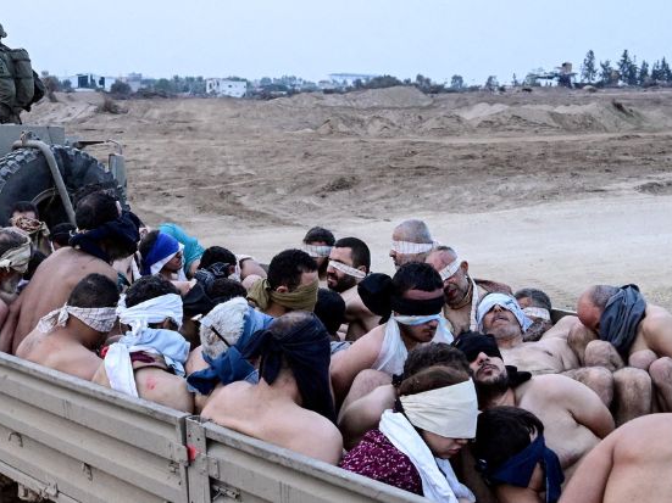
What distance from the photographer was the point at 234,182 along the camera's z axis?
72.0 feet

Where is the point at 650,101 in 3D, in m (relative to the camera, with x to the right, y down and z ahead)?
(9.52, -4.54, 35.65)

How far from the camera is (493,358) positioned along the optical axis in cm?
407

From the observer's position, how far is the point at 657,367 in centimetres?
454

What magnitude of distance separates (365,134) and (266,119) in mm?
4061

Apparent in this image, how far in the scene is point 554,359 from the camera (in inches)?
193

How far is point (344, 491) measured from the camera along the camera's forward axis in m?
3.05

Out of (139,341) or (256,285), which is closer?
(139,341)

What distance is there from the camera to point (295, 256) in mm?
5130

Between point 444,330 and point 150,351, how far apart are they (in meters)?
1.28

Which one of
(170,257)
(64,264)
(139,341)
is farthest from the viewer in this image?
(170,257)

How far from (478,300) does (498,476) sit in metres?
2.31

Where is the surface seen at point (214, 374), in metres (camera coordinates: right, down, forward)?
(-0.42, 0.42, 4.02)

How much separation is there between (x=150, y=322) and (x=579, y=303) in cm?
196

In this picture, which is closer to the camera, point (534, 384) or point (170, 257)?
point (534, 384)

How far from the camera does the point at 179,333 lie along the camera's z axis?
195 inches

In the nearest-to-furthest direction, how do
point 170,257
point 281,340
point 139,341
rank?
point 281,340 < point 139,341 < point 170,257

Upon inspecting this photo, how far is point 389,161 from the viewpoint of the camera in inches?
896

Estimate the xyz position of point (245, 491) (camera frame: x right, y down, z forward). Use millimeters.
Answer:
(-265, 705, 3426)

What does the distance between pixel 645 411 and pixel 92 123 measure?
2919 cm

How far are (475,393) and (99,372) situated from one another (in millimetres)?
1572

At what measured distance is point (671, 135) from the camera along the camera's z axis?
26963mm

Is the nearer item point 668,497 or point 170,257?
point 668,497
